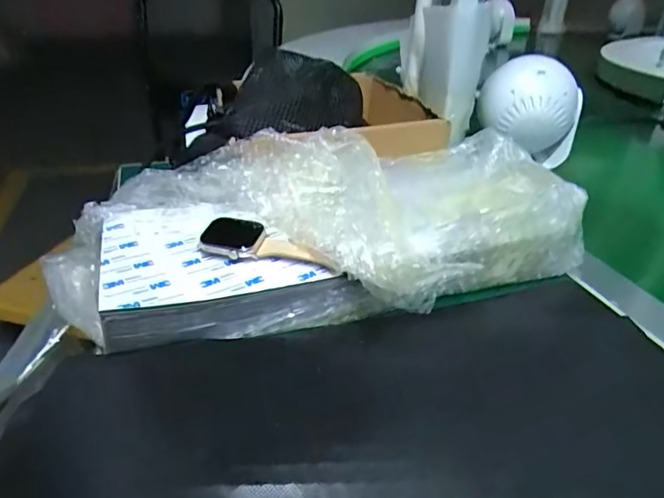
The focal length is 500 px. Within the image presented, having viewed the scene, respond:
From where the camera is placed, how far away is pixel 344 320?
13.37 inches

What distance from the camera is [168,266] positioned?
0.329 metres

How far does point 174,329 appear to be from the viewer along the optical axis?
30.5 centimetres

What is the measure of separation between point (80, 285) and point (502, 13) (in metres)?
1.423

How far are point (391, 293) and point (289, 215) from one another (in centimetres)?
9.5

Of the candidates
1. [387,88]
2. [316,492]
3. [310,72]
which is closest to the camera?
[316,492]

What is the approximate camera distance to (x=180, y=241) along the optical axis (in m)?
0.357

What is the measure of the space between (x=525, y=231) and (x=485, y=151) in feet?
0.379

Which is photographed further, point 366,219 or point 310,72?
point 310,72

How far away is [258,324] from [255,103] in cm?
19.4

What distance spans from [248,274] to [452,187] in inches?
8.06

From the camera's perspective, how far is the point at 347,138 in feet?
1.334

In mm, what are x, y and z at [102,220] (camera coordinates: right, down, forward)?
(-169, -21, 367)

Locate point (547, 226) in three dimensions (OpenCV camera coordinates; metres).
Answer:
(0.155, -0.016, 0.358)

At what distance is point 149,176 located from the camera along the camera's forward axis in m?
0.399

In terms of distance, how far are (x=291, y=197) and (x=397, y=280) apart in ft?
0.355

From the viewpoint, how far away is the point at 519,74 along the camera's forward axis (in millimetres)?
549

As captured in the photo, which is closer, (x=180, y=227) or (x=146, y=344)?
(x=146, y=344)

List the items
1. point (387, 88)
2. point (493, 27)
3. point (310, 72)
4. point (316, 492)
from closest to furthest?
point (316, 492) < point (310, 72) < point (387, 88) < point (493, 27)

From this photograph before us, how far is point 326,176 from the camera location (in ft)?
1.219

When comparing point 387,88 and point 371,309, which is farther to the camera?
point 387,88

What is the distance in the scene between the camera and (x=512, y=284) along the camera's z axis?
379 mm

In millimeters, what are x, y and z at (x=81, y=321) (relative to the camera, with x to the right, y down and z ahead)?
(-167, 49, 331)
